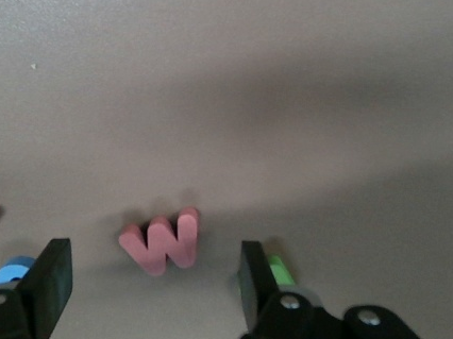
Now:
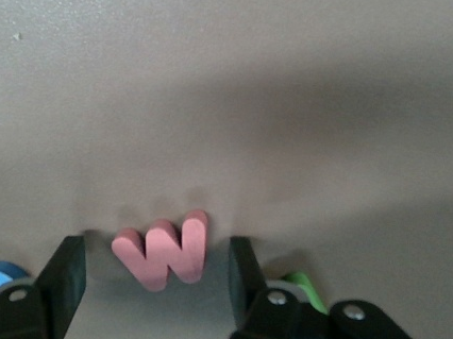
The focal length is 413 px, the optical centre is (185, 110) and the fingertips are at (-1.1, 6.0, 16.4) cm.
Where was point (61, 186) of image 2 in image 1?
[73, 190]
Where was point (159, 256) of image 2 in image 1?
[159, 246]
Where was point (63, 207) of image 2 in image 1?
[75, 208]
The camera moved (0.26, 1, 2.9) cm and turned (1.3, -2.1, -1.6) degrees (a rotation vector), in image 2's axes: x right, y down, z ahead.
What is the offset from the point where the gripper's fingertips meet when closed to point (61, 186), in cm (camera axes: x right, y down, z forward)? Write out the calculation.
Match in image 1: (73, 190)
Lens distortion: small
Without the rotation = (73, 190) rotated by (-1.3, 2.1, 1.6) degrees = (86, 196)
Parallax in x = 86 - 61 = 25 px
Pixels from centre = 86 - 185 = -99 px
Depth = (focal length * move right - pixels from centre * move ahead) / parallax = (413 * 0.26 - (-99) * 2.9) / 25 = (107.38 - (-287.1)) / 25 = 394.48 / 25 = 15.8 cm
Right of the camera = (x - centre x) * depth / focal length = (61 - 185) * 15.8 / 413 = -4.7 cm
Down from the camera = (y - centre y) * depth / focal length = (186 - 110) * 15.8 / 413 = 2.9 cm
Offset = (right, down, depth) - fingertips = (-4.7, 2.9, 15.8) - (-1.1, 6.0, 16.4) = (-3.6, -3.1, -0.6) cm
Between the fingers? no
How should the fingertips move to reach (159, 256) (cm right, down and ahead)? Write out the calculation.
Match in image 1: (159, 246)
Lens distortion: small, but the parallax is too slight for a reliable depth
Estimated depth ~ 15.1 cm
Right of the camera = (x - centre x) * depth / focal length = (159 - 185) * 15.1 / 413 = -1.0 cm
Down from the camera = (y - centre y) * depth / focal length = (256 - 110) * 15.1 / 413 = 5.3 cm
Offset = (right, down, depth) - fingertips = (-1.0, 5.3, 15.1) - (-1.1, 6.0, 16.4) = (0.1, -0.7, -1.3) cm
Between the fingers? yes
